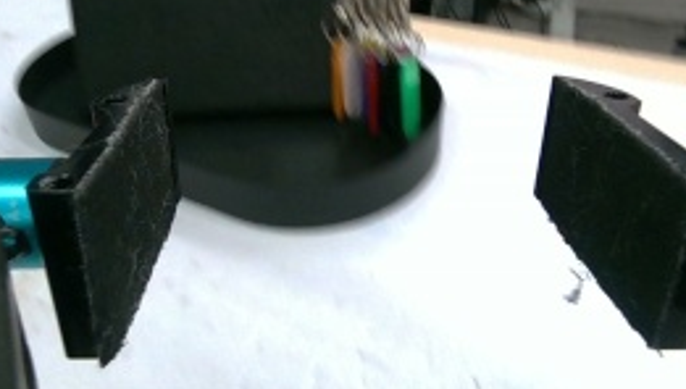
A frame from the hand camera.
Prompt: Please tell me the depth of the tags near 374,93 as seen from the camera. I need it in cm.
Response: Approx. 32.6 cm.

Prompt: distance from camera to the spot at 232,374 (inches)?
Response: Approx. 9.1 in.

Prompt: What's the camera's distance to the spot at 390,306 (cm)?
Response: Approx. 25.3 cm.

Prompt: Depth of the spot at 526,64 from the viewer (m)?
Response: Approx. 0.409 m.

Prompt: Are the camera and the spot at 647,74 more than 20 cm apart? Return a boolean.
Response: True

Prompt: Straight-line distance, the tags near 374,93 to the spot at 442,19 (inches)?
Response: Approx. 59.9 in.

